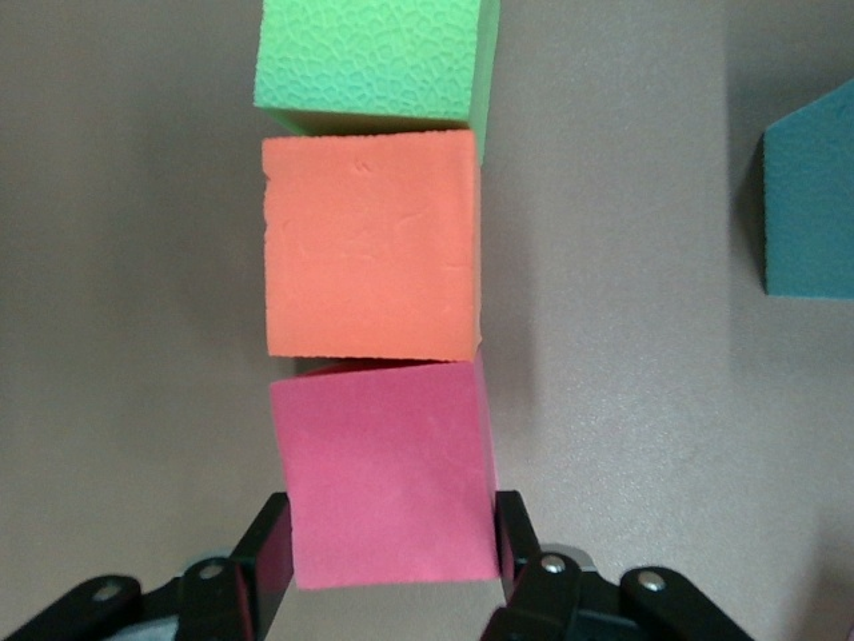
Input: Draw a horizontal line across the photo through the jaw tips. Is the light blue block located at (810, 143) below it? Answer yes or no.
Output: No.
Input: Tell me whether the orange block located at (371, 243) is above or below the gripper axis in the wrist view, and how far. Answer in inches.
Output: Up by 3.3in.
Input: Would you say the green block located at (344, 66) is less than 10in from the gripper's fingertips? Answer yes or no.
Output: Yes.
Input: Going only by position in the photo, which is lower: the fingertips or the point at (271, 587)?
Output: The point at (271, 587).
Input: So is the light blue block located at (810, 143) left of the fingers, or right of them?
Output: Right.
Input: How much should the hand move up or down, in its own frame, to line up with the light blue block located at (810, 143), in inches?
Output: Up by 4.5in.
